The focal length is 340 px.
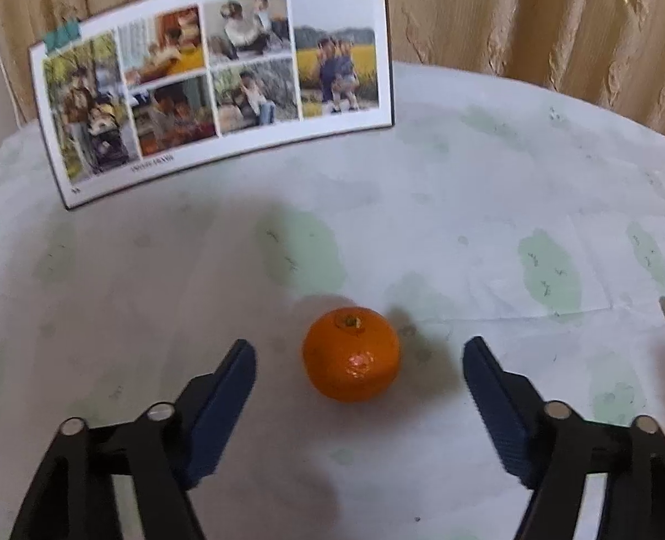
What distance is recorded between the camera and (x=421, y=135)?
26.7cm

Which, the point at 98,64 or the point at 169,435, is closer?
the point at 169,435

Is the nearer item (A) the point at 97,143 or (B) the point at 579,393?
(B) the point at 579,393

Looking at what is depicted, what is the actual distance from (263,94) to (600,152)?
353 millimetres

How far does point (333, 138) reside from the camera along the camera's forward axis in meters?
0.261

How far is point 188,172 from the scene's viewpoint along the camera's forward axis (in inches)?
9.38

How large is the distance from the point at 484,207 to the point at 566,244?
0.212 feet

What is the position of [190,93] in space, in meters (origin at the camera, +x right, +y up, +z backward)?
(-0.106, 0.126, -0.208)

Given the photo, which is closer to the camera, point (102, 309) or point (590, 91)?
point (102, 309)

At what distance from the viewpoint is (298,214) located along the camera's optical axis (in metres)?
0.207

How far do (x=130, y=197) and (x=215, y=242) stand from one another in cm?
9.8

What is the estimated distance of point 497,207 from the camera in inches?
8.35

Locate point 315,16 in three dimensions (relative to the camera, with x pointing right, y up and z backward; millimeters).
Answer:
(-17, 190, -203)

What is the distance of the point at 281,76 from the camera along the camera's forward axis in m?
0.223

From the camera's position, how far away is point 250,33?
19.7 cm

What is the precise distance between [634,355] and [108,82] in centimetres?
39.4

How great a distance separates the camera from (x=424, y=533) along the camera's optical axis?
0.098 meters
